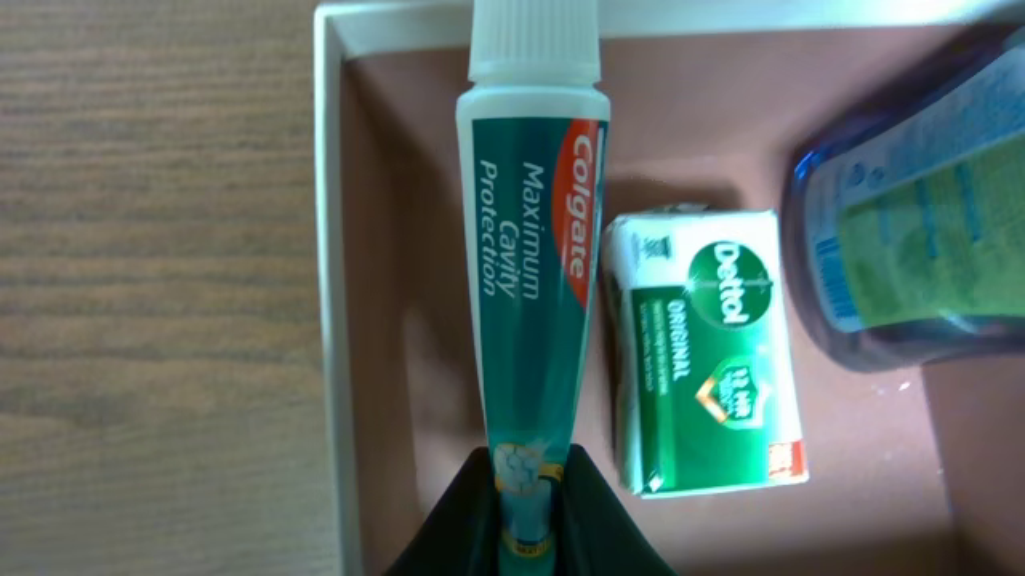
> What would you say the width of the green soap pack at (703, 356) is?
Around 2.1 in
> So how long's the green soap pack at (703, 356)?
Around 3.4 in
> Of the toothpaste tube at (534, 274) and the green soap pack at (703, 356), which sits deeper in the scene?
The green soap pack
